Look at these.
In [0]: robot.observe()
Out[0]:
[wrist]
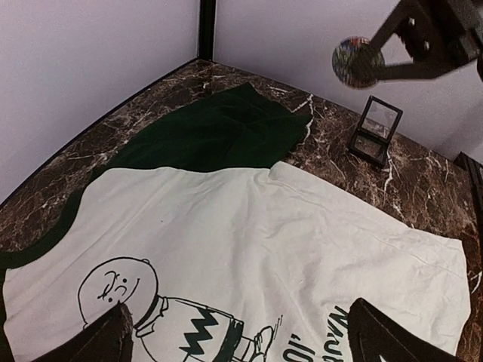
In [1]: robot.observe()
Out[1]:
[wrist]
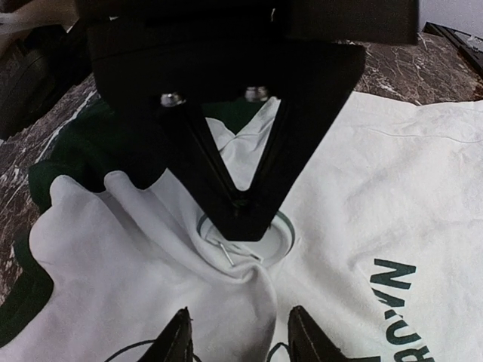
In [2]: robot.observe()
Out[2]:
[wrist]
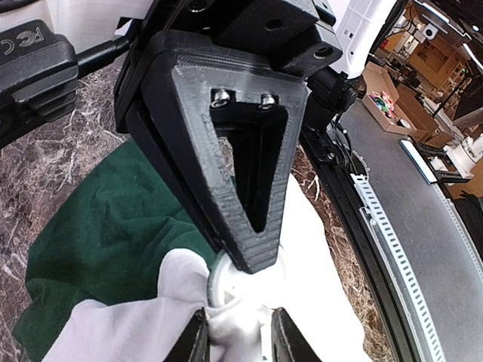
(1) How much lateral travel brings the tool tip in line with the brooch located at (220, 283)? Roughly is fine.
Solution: 8 mm left.
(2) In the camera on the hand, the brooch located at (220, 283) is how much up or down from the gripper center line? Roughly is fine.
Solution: 18 mm up.
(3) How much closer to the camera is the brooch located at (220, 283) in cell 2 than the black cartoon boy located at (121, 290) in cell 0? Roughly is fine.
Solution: 145 mm.
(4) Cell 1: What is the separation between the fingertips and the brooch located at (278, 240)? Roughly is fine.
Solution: About 37 mm.
